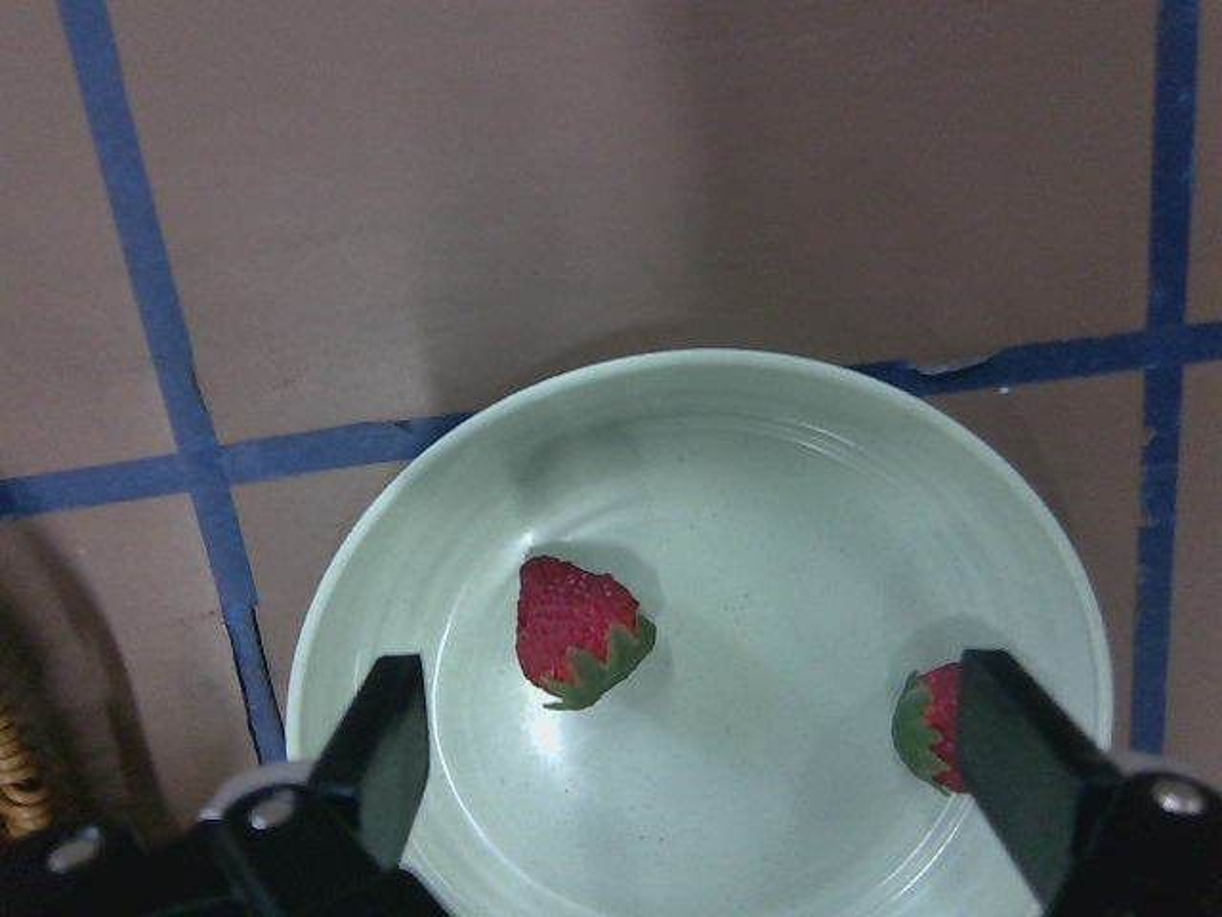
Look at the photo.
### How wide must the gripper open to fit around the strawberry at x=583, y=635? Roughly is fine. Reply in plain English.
It measures about 3 cm.

